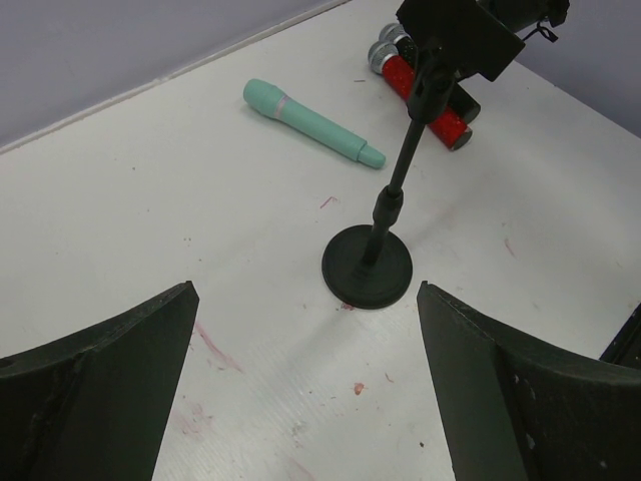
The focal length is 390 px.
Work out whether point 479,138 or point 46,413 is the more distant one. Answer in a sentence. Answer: Point 479,138, it's more distant.
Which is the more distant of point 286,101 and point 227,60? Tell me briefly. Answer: Point 227,60, by depth.
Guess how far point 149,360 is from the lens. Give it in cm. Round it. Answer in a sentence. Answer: I'd say 11 centimetres.
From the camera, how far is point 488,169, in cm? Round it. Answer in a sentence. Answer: The camera is 58 centimetres from point 488,169.
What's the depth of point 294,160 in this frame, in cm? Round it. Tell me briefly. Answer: Close to 56 centimetres.
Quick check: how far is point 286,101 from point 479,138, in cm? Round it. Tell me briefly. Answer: About 30 centimetres.
